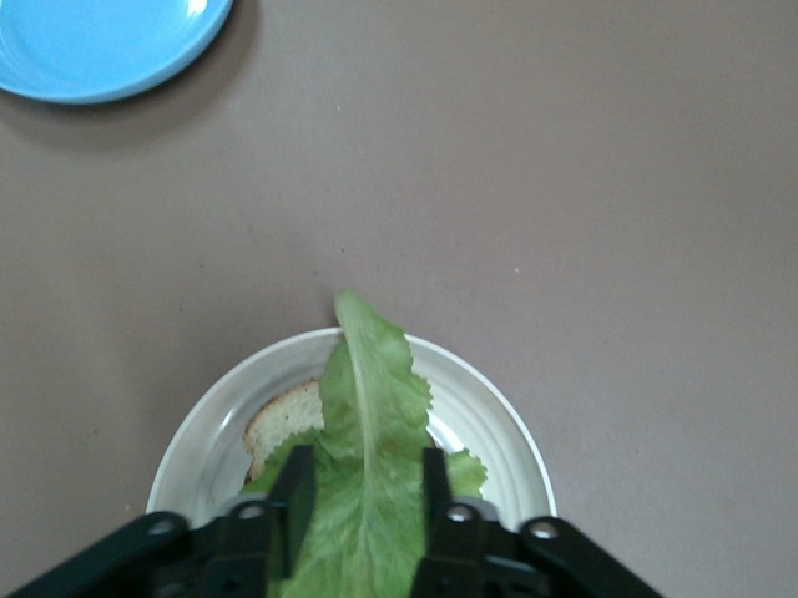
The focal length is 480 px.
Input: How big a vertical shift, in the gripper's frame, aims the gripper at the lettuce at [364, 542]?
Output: Estimate: 1.1 inches down.
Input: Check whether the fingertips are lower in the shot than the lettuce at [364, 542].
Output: No.
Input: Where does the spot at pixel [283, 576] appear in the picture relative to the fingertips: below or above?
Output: The spot at pixel [283, 576] appears below the fingertips in the picture.
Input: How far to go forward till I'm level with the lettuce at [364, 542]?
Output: It's 0.2 inches.
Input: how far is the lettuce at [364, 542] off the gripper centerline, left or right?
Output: 0.1 inches left, roughly.
